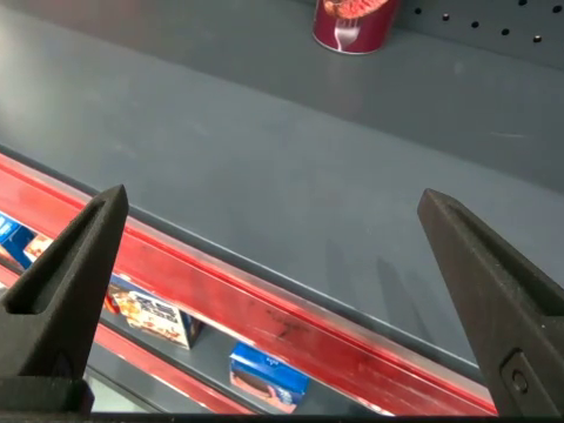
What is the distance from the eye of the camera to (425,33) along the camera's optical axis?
0.442m

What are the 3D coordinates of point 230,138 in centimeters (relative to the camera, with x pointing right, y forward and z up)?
(-4.1, 30.5, 5.9)

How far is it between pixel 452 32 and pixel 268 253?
0.352 metres

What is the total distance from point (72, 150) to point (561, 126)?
0.403 m

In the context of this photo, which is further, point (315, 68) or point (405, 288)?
point (315, 68)

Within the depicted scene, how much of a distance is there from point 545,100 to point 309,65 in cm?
21.5

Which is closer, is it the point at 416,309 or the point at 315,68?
the point at 416,309

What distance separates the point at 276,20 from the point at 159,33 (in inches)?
5.02

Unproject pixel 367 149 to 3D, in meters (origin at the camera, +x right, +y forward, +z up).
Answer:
(0.066, 0.309, 0.049)

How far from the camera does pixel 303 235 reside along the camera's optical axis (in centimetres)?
25.4

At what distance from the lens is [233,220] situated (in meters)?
0.256

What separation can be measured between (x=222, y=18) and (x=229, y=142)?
0.197 m

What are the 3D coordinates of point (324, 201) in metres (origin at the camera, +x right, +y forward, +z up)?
(0.029, 0.272, 0.007)

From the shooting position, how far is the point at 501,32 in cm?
41.8

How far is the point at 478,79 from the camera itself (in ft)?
1.242

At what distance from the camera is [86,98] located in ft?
1.059

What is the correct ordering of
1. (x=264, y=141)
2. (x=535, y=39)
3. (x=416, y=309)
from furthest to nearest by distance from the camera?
(x=535, y=39) → (x=264, y=141) → (x=416, y=309)

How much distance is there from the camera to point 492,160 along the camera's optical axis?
0.315 m

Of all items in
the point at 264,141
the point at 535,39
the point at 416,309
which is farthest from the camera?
the point at 535,39

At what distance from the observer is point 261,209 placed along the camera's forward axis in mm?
264

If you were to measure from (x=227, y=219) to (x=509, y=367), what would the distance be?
0.191 meters

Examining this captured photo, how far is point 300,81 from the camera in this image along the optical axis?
358mm

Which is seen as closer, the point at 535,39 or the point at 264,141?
the point at 264,141
